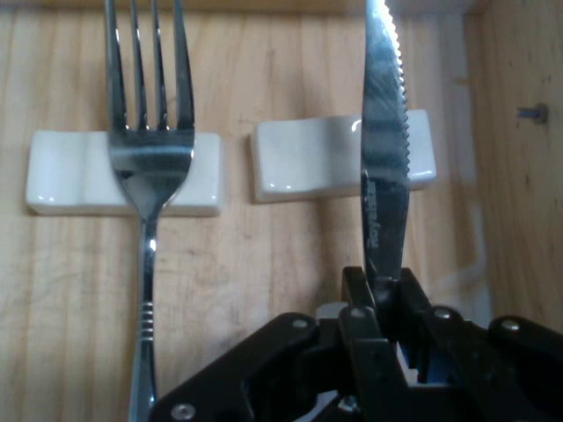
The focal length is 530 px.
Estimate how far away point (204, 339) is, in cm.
21.8
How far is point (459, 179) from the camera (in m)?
0.240
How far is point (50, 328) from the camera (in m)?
0.214
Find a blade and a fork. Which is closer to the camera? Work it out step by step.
Blade: at (383, 114), depth: about 17.4 cm
Fork: at (149, 158), depth: about 21.0 cm
Compare the depths: 17.4 < 21.0
Answer: blade
